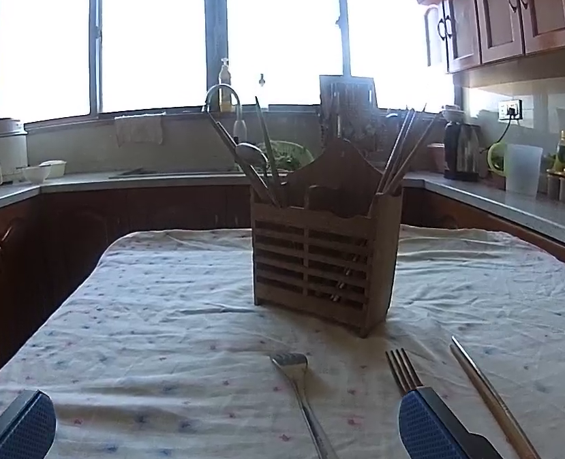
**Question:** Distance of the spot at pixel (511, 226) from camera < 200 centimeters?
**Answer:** yes

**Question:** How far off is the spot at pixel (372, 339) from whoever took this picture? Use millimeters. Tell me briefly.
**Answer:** The camera sees the spot at pixel (372, 339) at a depth of 390 millimeters.

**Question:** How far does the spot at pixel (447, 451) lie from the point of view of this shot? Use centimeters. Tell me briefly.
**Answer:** The estimated depth of the spot at pixel (447, 451) from the camera is 8.1 centimeters.

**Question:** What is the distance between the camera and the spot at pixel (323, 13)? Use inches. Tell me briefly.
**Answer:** From the viewpoint of this photo, the spot at pixel (323, 13) is 79.8 inches away.

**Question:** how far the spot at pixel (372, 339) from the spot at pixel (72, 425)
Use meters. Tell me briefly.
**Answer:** Going straight from the spot at pixel (372, 339) to the spot at pixel (72, 425) covers 0.277 meters.

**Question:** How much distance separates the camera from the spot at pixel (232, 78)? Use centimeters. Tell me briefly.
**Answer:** From the viewpoint of this photo, the spot at pixel (232, 78) is 192.3 centimeters away.

